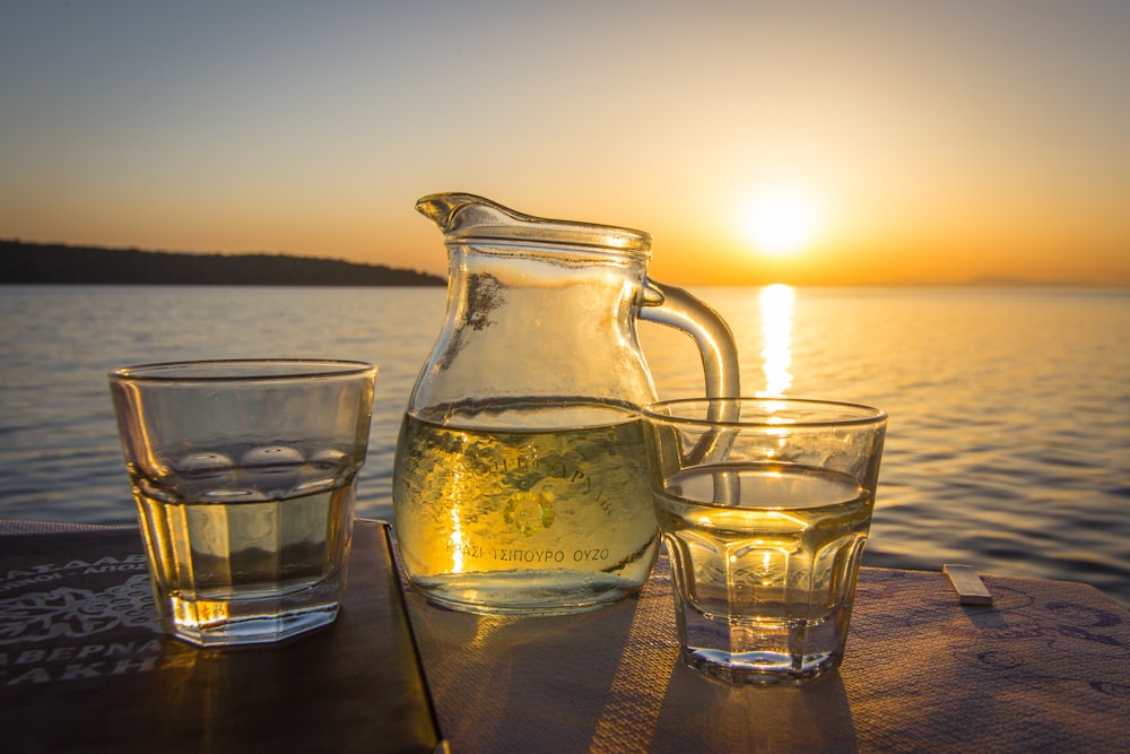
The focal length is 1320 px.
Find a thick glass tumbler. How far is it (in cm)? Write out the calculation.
Pixel: (245, 488)
Edge pixels: (243, 362), (245, 642)
Size in the image = sqrt((245 - 243)^2 + (642 - 362)^2) = 280 px
Real size: about 7.9 cm
Distance from the camera = focal length * real size / size in the image = 1320 * 7.9 / 280 = 37.2 cm
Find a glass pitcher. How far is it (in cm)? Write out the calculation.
Pixel: (536, 414)
Edge pixels: (509, 611), (563, 221)
Size in the image = sqrt((563 - 509)^2 + (611 - 221)^2) = 394 px
Real size: about 13.0 cm
Distance from the camera = focal length * real size / size in the image = 1320 * 13.0 / 394 = 43.6 cm
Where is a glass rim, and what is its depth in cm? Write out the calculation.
Pixel: (242, 370)
Edge pixels: (109, 374), (377, 367)
Size in the image = sqrt((377 - 109)^2 + (374 - 367)^2) = 268 px
Real size: about 8.0 cm
Distance from the camera = focal length * real size / size in the image = 1320 * 8.0 / 268 = 39.4 cm
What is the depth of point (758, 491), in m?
0.38
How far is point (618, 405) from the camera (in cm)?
44.8
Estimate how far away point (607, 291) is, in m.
0.45
